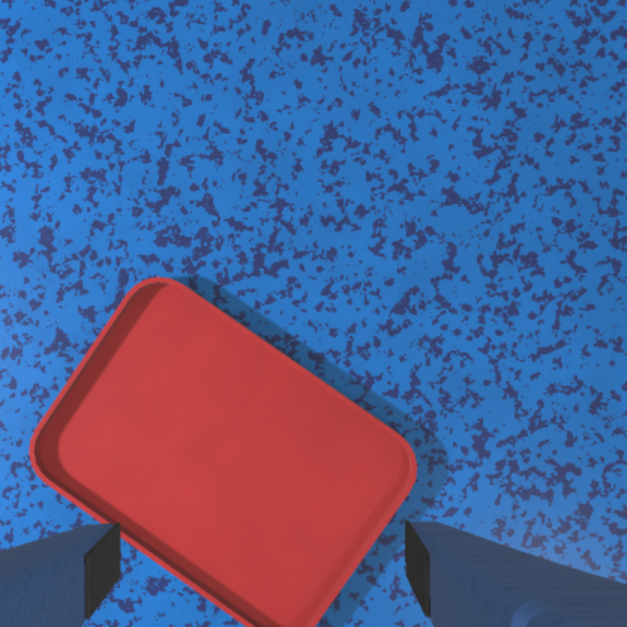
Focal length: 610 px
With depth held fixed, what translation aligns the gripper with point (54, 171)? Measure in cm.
You'd go 13.1 cm to the left and 14.7 cm up.

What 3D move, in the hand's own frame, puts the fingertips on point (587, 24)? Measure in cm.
Head 16.9 cm to the right, 22.4 cm up and 19.4 cm forward.

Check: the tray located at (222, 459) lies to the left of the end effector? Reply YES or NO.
YES.

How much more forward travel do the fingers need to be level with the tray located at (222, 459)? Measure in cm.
19.9 cm from the fingertips.

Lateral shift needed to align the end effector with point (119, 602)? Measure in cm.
9.4 cm to the left.

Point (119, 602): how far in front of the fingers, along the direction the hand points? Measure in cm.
20.5 cm or so.

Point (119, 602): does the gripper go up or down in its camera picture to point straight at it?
Down.

